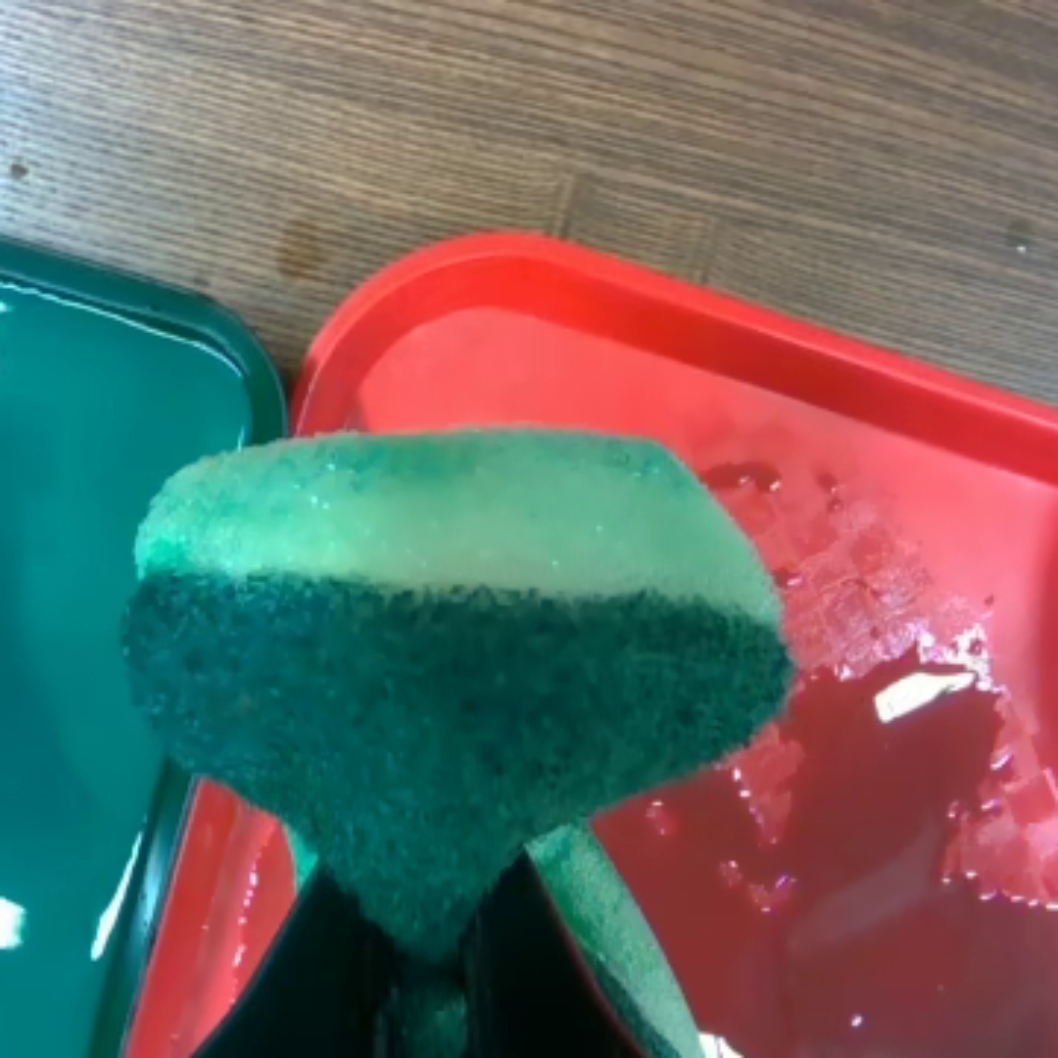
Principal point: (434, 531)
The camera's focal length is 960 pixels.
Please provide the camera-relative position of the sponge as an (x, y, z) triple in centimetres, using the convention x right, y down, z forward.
[0.1, 0.7, 6.7]

